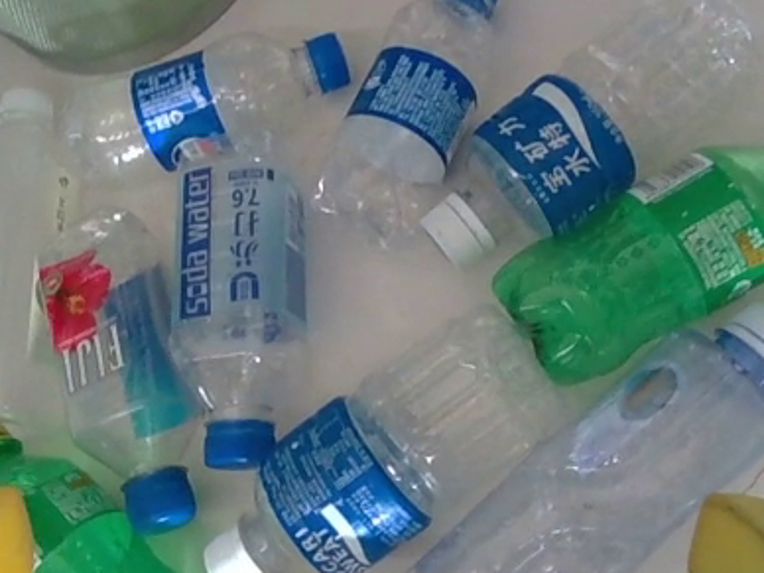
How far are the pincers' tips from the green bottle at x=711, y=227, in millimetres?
roughly 243 millimetres
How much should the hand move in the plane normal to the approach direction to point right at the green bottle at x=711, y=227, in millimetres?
right by 133 millimetres / down by 50 millimetres
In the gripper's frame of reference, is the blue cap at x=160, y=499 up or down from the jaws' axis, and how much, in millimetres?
down by 180 millimetres
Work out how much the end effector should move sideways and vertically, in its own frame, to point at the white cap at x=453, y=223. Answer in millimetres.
right by 42 millimetres / down by 69 millimetres
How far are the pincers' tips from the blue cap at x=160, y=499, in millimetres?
roughly 275 millimetres
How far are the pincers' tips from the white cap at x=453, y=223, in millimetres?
roughly 254 millimetres
